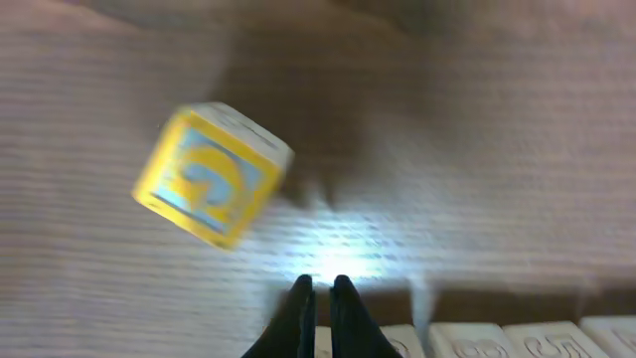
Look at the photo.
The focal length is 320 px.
| the spot at [157, 265] camera range | 0.127 meters |
| the spot at [503, 267] camera range | 0.125 meters |
| direct distance the spot at [157, 265]–the spot at [503, 267] | 0.136 meters |
| shallower of the spot at [324, 53] and the spot at [480, 307] | the spot at [324, 53] |
| camera range to the spot at [351, 120] | 0.111 meters |
